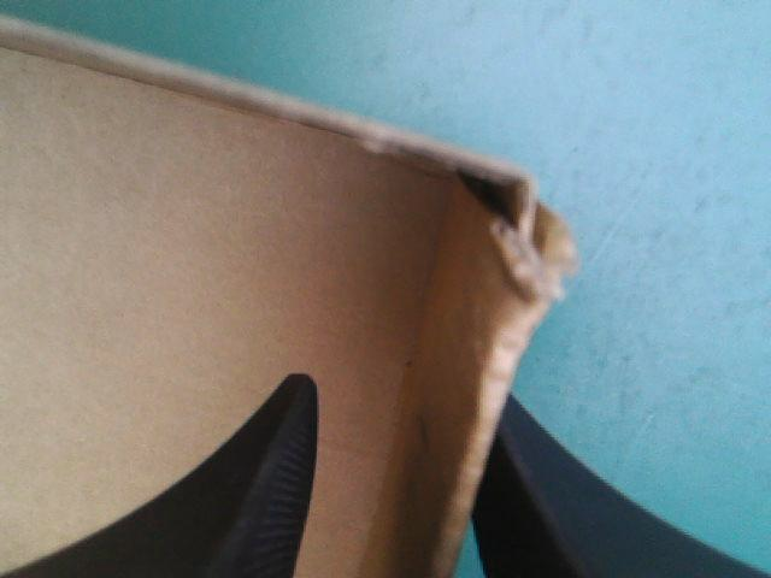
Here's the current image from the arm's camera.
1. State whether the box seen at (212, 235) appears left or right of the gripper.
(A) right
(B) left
(B) left
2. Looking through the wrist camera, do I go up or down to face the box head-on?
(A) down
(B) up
(B) up
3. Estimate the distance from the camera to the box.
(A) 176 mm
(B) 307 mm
(A) 176 mm
